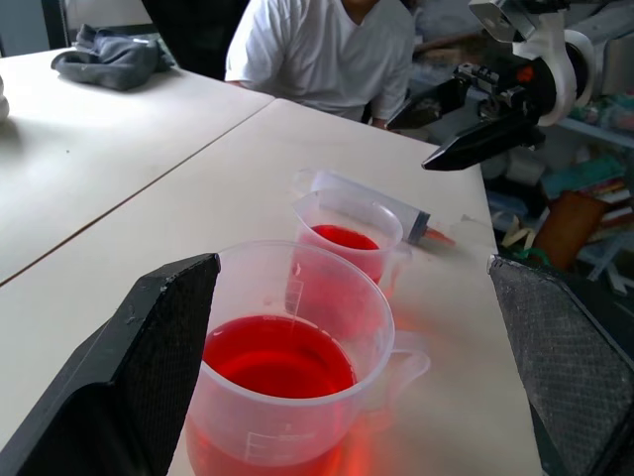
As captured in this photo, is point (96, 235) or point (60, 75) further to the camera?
point (60, 75)

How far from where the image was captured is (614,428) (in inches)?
2.40

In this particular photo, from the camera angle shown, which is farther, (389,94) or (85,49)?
(389,94)

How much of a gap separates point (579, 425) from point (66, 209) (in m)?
0.392

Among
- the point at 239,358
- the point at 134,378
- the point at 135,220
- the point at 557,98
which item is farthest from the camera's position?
the point at 135,220

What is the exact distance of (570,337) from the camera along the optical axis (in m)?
0.069

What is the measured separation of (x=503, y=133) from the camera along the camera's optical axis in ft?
0.887

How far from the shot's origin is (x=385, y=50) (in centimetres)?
99.7

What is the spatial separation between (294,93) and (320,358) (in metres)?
0.895

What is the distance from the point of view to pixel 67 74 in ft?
1.826

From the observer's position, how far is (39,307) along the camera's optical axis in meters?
0.262

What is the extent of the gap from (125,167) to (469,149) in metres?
0.349

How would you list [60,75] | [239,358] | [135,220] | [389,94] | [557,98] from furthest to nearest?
[389,94], [60,75], [135,220], [557,98], [239,358]

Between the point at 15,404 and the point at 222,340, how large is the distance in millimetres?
120

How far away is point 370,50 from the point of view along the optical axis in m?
0.984

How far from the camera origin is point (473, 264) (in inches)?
16.51

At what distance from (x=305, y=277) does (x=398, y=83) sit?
1.004m

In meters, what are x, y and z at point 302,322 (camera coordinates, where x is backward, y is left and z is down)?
(-0.228, 0.009, 0.046)

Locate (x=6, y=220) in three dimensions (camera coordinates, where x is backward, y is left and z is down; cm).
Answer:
(-31.6, 25.6, -1.9)

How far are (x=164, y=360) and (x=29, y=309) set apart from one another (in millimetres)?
253

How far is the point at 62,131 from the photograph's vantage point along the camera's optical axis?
0.452 metres

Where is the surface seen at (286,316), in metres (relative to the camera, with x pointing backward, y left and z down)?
(-0.228, 0.018, 0.043)

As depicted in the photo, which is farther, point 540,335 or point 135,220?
point 135,220
